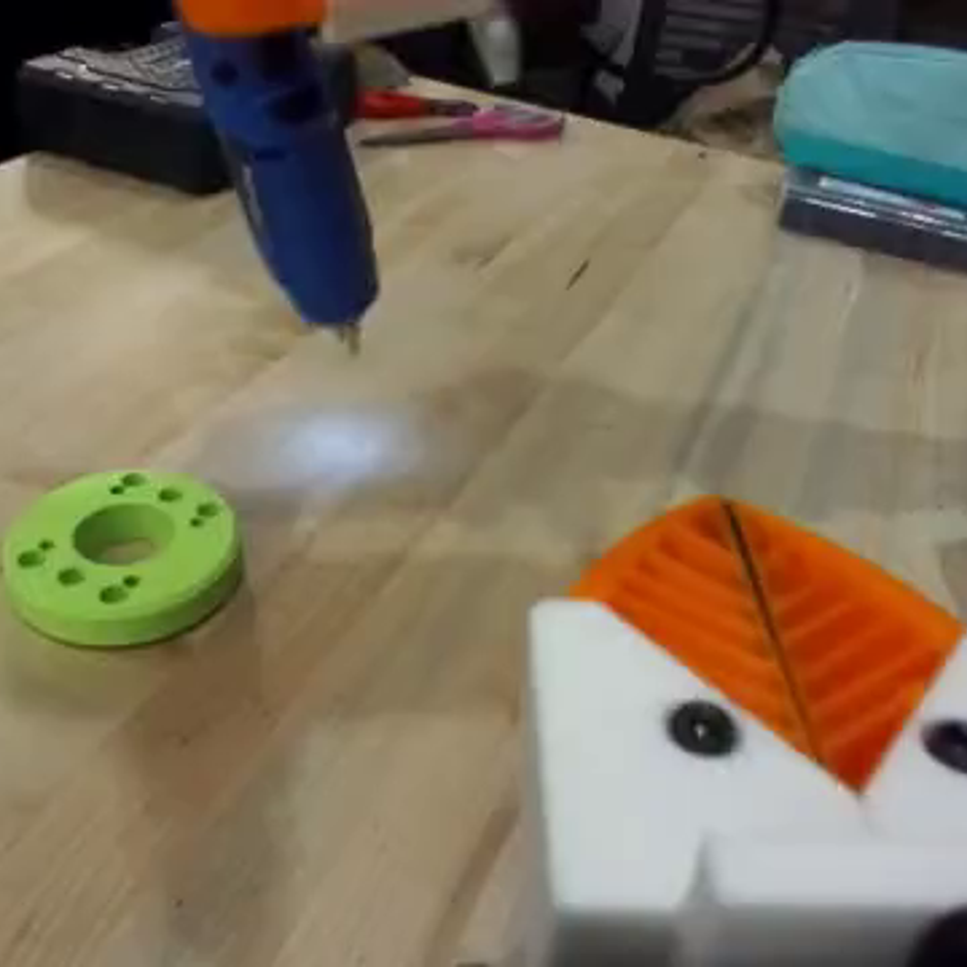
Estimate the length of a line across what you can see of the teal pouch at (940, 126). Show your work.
True span ≈ 10.8 cm
Opposite edges: (924, 197), (959, 51)
Apparent span = √((959 − 924)² + (197 − 51)²) = 150 px
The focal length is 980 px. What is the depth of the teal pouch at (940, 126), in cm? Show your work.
Distance = focal length × true span ÷ apparent span = 980 × 10.8 ÷ 150 = 70.6 cm
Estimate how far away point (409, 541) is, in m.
0.432
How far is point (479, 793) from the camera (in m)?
0.333
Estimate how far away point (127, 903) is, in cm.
29.0
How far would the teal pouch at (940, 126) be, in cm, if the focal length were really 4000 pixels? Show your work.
Distance = focal length × true span ÷ apparent span = 4000 × 10.8 ÷ 150 = 288.0 cm
